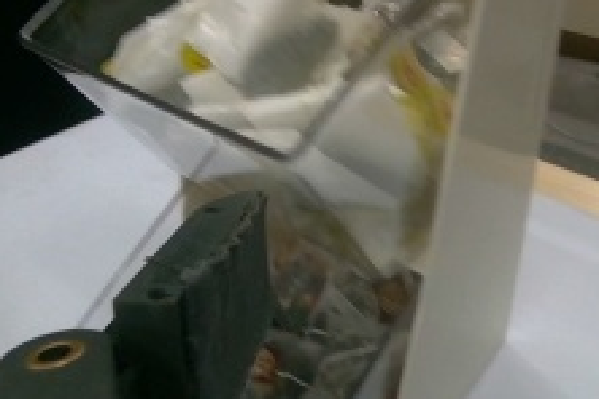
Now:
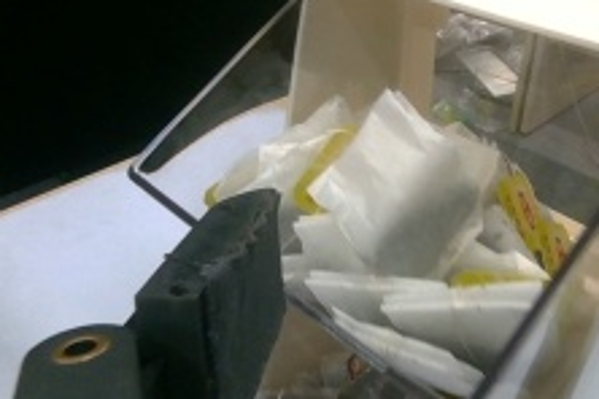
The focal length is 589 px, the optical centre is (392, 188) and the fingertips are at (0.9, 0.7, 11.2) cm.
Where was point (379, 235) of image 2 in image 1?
[243, 59]
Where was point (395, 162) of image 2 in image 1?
out of view
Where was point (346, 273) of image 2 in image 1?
[222, 103]
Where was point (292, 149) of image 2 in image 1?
[176, 16]
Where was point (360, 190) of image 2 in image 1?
[225, 23]
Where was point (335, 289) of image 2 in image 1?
[212, 112]
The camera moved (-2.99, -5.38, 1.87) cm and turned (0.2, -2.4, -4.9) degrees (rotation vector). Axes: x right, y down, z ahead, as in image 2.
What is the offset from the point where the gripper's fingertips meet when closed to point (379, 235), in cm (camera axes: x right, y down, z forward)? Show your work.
Same point in image 1: (243, 59)
Lens distortion: small
Corrected for the turn = (243, 59) rotated by (-0.2, 2.4, 4.9) degrees = (280, 51)
Shift in y = 51 - 235 = -184 px
Pixels from centre = 51 - 188 = -137 px
Depth = (focal length × move down - pixels from centre × move ahead) / shift = (589 × (-5.38) - (-137) × 1.87) / (-184) = (-3168.82 - (-256.19)) / (-184) = -2912.63 / (-184) = 15.8 cm
Right of the camera = (x - centre x) × depth / focal length = (379 - 392) × 15.8 / 589 = -0.3 cm
Down from the camera = (y - centre y) × depth / focal length = (235 - 188) × 15.8 / 589 = 1.3 cm
Offset = (right, down, depth) - fingertips = (-0.3, 1.3, 15.8) - (0.9, 0.7, 11.2) = (-1.2, 0.6, 4.6) cm
Between the fingers? no
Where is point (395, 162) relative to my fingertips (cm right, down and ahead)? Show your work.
Same point in image 1: out of view, so can't triangulate
Depth by eye ≈ 15.8 cm
Right of the camera = (x - centre x) × depth / focal length = (395 - 392) × 15.8 / 589 = 0.1 cm
Down from the camera = (y - centre y) × depth / focal length = (162 - 188) × 15.8 / 589 = -0.7 cm
Offset = (right, down, depth) - fingertips = (0.1, -0.7, 15.8) - (0.9, 0.7, 11.2) = (-0.8, -1.4, 4.6) cm
Between the fingers? no
